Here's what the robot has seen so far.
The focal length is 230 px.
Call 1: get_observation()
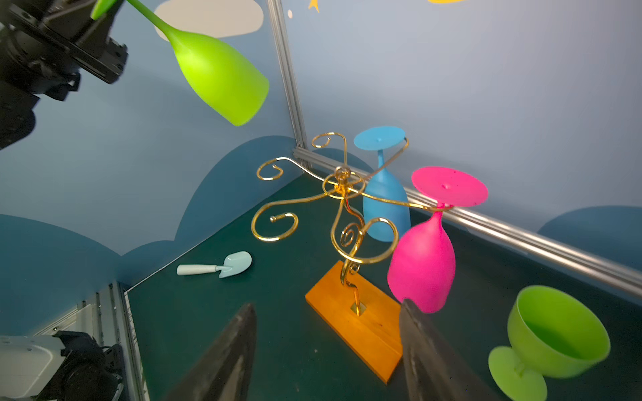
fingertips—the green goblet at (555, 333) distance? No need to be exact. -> Roughly 16 inches.
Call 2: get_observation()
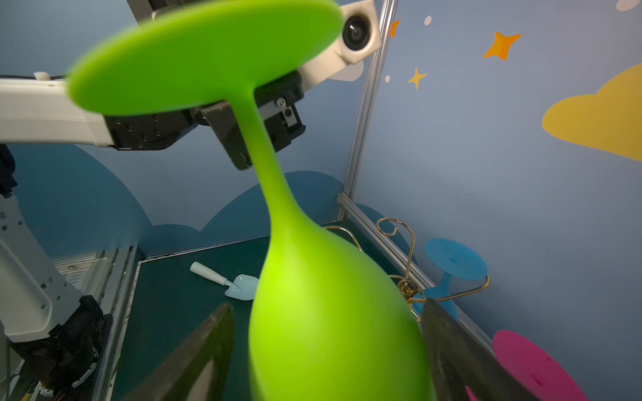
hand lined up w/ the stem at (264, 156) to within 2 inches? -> No.
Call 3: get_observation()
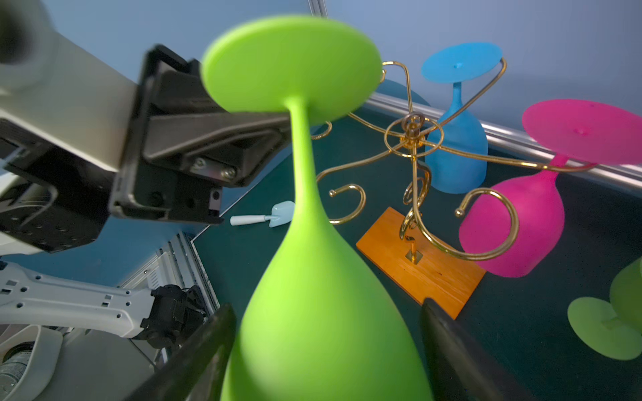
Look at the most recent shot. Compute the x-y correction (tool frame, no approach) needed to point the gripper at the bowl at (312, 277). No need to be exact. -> Left: 0 inches / up: 1 inch.
